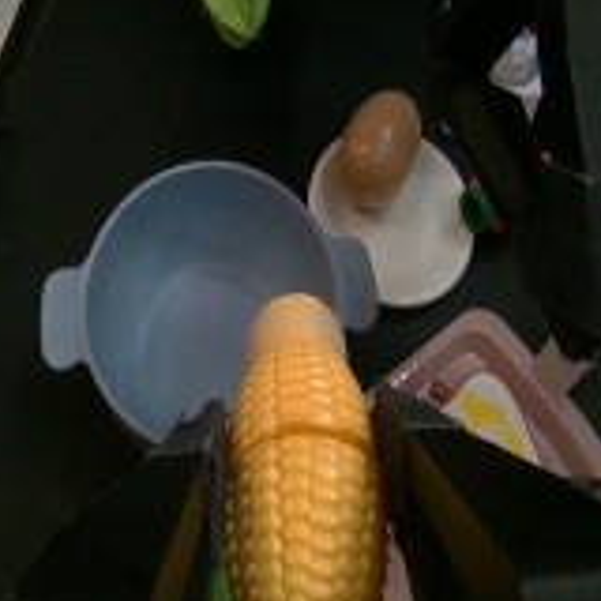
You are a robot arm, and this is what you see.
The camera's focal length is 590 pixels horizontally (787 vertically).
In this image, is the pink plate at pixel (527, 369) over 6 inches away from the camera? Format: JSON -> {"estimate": true}
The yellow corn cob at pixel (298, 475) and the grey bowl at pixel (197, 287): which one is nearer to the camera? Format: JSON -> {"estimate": "yellow corn cob"}
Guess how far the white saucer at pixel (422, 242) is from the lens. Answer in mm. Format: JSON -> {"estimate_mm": 352}
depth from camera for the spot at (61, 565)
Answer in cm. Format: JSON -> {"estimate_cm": 7.7}
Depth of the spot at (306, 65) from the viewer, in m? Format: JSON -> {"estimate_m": 0.412}
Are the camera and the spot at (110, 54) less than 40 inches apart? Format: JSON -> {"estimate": true}
